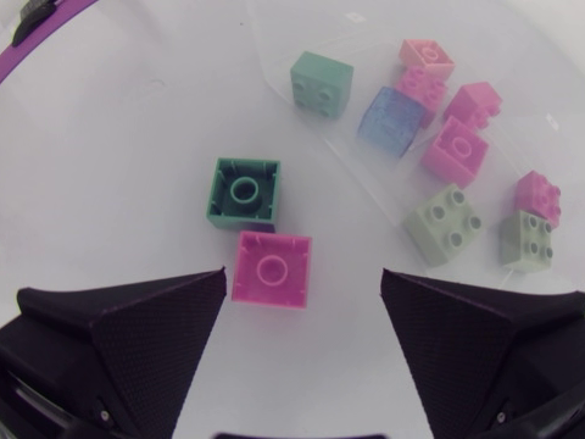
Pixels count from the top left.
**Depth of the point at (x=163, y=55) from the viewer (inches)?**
7.5 in

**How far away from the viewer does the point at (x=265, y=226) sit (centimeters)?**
12.5 cm

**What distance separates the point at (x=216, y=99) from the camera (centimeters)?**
17.2 cm

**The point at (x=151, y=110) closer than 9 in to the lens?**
yes

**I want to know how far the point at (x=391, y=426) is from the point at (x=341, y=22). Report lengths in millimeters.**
303 mm

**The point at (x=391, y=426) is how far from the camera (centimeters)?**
10.9 cm

